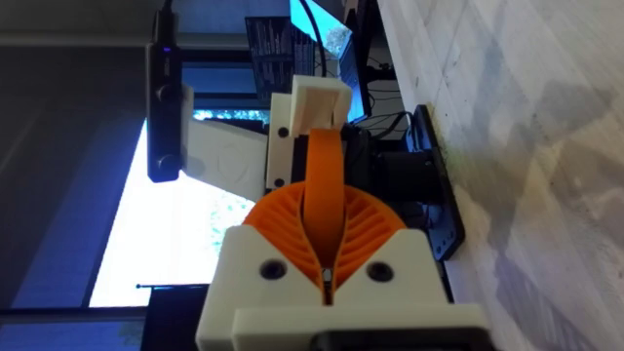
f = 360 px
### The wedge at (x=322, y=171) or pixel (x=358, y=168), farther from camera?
pixel (x=358, y=168)

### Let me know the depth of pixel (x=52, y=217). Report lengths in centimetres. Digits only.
263

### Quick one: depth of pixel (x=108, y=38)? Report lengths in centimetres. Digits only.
330

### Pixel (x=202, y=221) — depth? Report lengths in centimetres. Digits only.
266

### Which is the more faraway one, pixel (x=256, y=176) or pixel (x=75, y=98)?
pixel (x=75, y=98)

